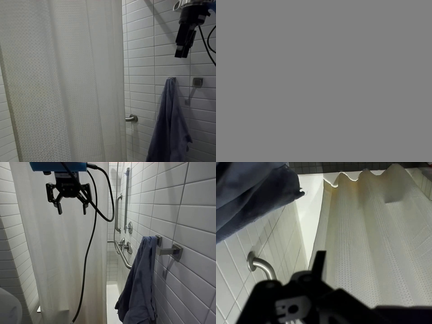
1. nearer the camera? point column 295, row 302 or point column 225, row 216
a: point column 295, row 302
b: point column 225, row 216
a: point column 295, row 302
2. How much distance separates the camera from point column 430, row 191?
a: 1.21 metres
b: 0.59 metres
a: 1.21 metres
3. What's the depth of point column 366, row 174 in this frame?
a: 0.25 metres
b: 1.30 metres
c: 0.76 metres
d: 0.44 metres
b: 1.30 metres
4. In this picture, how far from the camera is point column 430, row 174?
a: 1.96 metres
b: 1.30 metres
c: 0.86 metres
b: 1.30 metres
